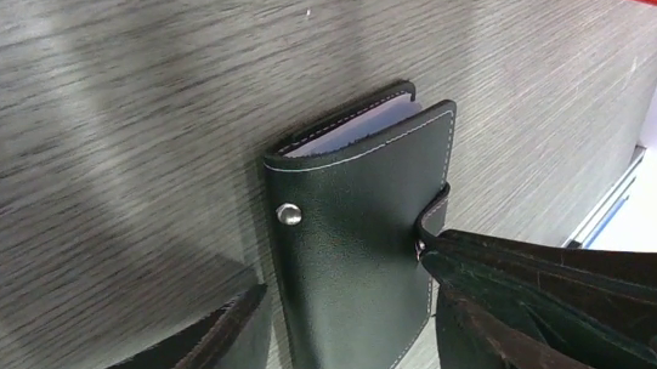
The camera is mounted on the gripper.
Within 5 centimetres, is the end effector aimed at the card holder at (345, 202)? yes
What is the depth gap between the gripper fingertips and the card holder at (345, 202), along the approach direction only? ~0.6 inches
